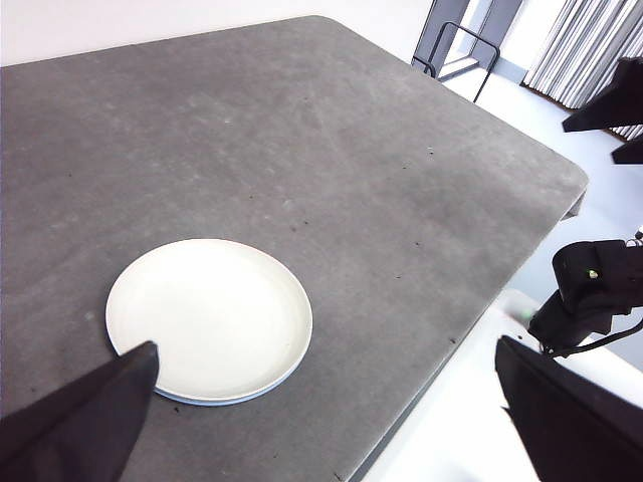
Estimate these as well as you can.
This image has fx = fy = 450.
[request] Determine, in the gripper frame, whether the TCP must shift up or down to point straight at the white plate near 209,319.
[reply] down
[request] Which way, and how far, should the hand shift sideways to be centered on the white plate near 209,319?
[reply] left by 130 mm
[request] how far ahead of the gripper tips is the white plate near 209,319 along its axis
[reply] around 326 mm
